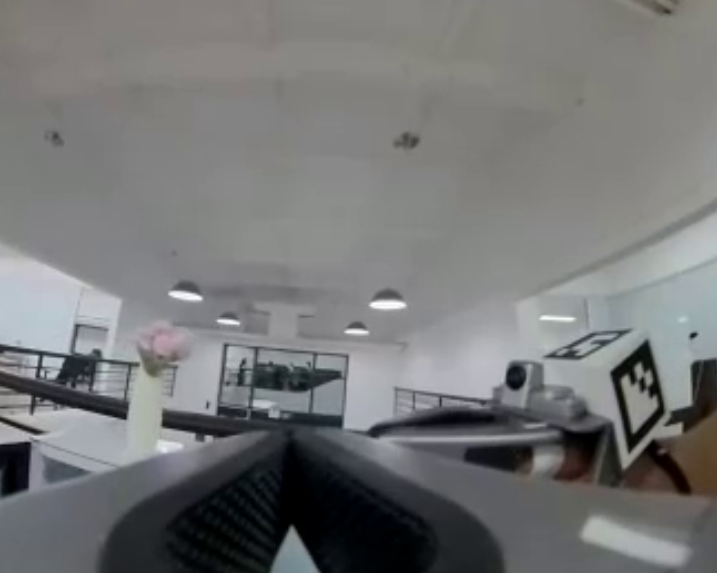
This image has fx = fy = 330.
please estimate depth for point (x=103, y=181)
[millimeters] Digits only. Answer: 3438
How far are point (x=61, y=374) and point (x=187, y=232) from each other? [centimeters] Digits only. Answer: 299.9
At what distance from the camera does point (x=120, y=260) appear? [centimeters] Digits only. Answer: 448.8
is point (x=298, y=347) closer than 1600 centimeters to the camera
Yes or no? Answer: yes
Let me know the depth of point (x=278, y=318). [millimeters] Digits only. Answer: 7023
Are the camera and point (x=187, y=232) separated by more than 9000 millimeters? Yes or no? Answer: no
